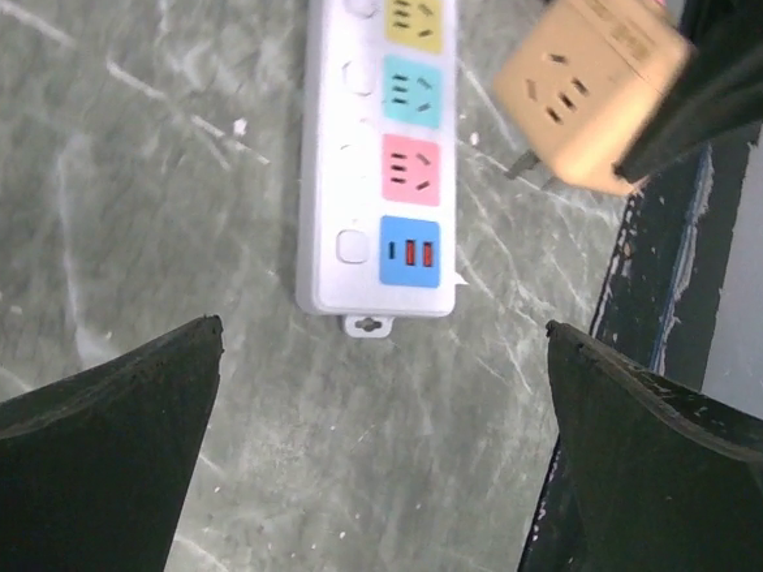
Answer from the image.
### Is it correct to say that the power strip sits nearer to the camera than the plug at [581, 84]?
no

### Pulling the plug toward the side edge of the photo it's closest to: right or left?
right

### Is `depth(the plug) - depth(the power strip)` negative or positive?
negative

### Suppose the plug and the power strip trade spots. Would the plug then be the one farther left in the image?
yes

